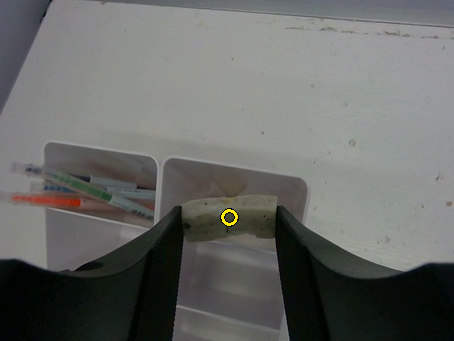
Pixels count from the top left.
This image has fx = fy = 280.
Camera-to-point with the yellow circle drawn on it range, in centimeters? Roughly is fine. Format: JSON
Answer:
{"answer_cm": 14}
